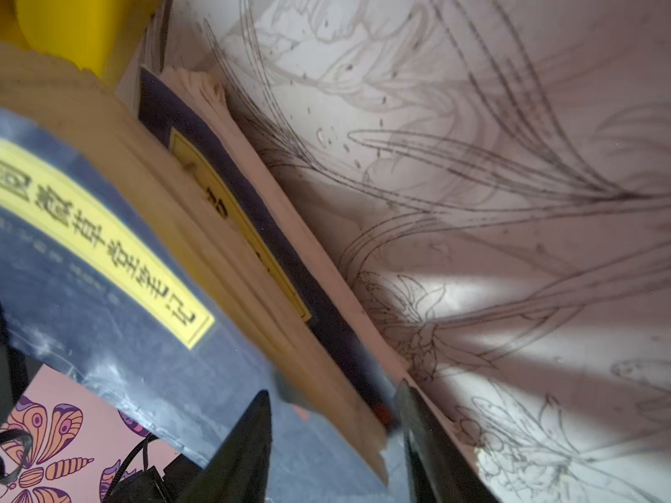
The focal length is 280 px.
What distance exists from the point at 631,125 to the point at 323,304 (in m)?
0.093

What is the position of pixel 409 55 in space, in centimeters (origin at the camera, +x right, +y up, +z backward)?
(1.9, 4.8, -7.3)

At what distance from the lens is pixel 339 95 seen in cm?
9.1

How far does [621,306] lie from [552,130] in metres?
0.041

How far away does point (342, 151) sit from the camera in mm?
98

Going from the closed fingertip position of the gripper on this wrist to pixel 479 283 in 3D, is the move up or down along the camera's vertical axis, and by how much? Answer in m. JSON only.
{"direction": "up", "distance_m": 0.040}

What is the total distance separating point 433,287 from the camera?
0.310ft

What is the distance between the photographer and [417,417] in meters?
0.081

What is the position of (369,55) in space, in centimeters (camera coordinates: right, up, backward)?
(1.0, 5.3, -8.0)

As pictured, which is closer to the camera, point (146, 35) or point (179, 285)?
point (179, 285)

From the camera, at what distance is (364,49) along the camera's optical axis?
0.263 feet

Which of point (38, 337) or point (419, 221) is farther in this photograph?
point (38, 337)

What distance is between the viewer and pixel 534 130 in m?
0.063

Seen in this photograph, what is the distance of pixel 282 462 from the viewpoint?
0.115 metres

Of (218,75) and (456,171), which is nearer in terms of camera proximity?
(456,171)

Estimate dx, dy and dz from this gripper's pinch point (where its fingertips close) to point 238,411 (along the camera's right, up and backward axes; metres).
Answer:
(-0.037, -0.010, -0.017)

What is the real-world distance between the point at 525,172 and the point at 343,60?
0.195 feet

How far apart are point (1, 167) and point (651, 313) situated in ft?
0.568

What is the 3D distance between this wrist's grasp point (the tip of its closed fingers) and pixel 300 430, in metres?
0.017

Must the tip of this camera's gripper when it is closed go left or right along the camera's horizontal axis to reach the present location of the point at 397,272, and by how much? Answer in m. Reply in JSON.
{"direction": "right", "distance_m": 0.023}

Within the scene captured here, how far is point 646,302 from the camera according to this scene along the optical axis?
62 millimetres

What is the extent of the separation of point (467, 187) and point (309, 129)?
0.059 meters

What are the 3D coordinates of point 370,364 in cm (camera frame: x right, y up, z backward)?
(1.3, -4.0, -10.8)

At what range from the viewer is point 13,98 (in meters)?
0.078

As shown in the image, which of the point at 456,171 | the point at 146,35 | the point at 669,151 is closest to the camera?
the point at 669,151

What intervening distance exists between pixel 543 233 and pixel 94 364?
0.585ft

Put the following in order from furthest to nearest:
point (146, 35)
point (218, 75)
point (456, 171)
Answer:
point (146, 35) → point (218, 75) → point (456, 171)
